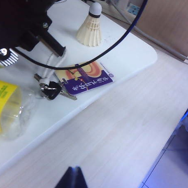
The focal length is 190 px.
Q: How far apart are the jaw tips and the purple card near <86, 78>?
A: approximately 27 centimetres
